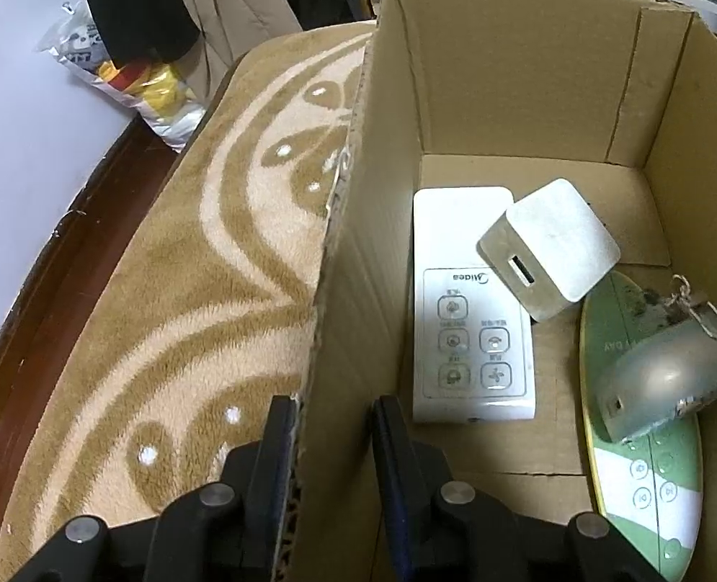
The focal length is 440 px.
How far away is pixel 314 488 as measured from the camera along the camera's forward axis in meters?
0.081

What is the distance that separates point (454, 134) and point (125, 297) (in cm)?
22.4

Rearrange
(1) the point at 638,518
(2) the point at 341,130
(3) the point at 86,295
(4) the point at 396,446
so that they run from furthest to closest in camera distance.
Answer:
(3) the point at 86,295, (2) the point at 341,130, (1) the point at 638,518, (4) the point at 396,446

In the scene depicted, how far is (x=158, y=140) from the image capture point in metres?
1.087

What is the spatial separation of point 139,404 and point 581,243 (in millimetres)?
232

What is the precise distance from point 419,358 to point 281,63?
1.099 feet

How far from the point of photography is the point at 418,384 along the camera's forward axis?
0.551 ft

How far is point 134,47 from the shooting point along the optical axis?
0.713 m

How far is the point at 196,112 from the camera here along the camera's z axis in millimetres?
929

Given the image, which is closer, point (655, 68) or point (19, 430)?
point (655, 68)

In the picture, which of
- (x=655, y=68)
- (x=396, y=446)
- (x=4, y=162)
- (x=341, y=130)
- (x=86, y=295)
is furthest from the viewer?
(x=86, y=295)

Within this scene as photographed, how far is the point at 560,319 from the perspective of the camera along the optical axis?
18.0 cm

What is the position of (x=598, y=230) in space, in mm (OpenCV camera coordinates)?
(101, -26, 167)

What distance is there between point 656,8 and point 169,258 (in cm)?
30.6

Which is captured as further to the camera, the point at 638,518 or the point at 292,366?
the point at 292,366

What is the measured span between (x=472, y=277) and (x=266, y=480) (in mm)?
128

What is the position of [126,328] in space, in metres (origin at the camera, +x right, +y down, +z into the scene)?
(-0.143, 0.023, 0.249)

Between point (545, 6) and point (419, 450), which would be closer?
point (419, 450)

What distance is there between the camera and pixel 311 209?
262 mm

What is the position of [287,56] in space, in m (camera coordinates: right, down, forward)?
(-0.066, -0.228, 0.385)

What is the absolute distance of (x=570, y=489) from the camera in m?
0.146

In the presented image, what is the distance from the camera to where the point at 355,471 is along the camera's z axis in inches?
4.37

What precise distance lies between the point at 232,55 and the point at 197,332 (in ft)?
2.888
